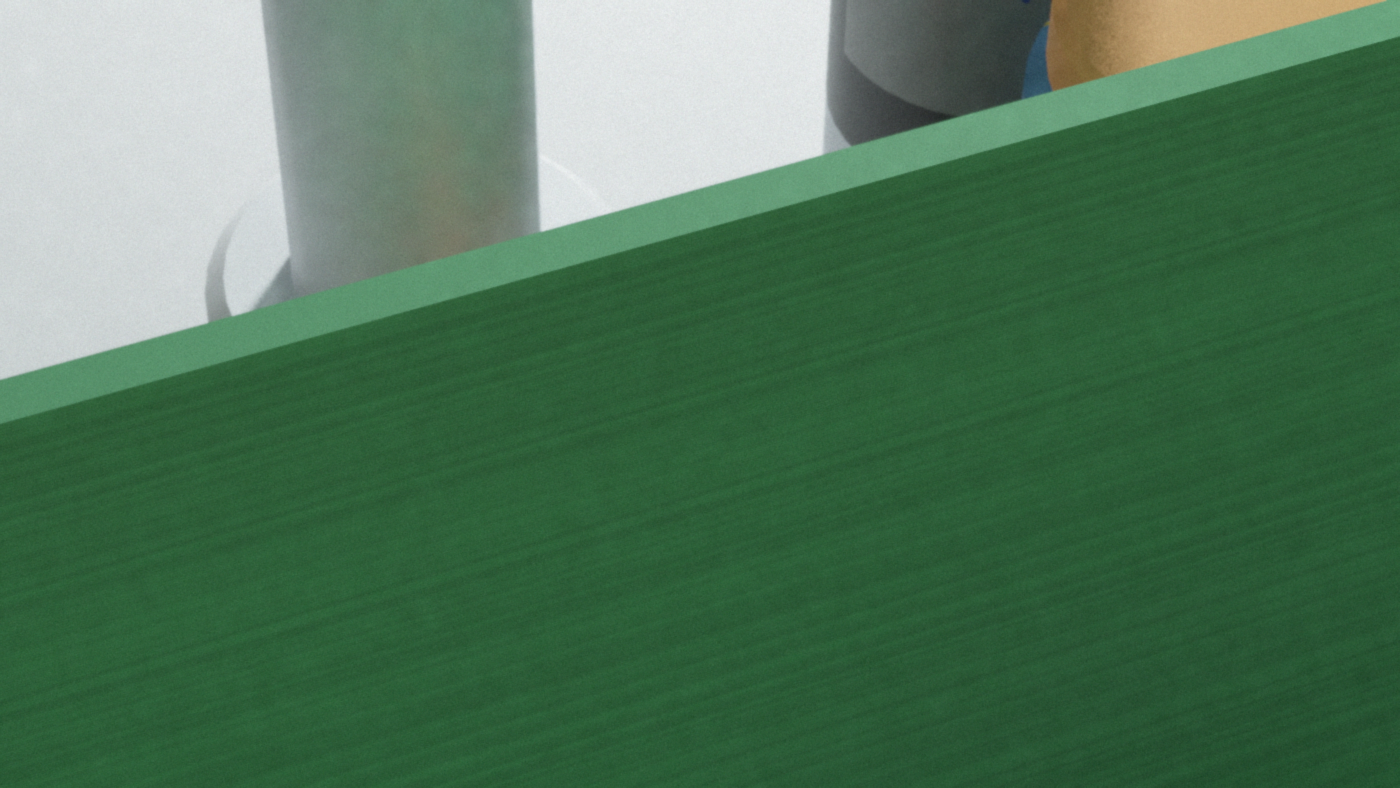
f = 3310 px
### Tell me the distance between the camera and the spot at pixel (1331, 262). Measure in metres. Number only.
0.425

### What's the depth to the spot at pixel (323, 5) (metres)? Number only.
0.551

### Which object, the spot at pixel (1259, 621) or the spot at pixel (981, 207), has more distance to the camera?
spot at pixel (1259, 621)

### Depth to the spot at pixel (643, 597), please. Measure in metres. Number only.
0.420

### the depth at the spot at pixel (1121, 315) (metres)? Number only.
0.416

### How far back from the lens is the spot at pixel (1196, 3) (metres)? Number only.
0.525

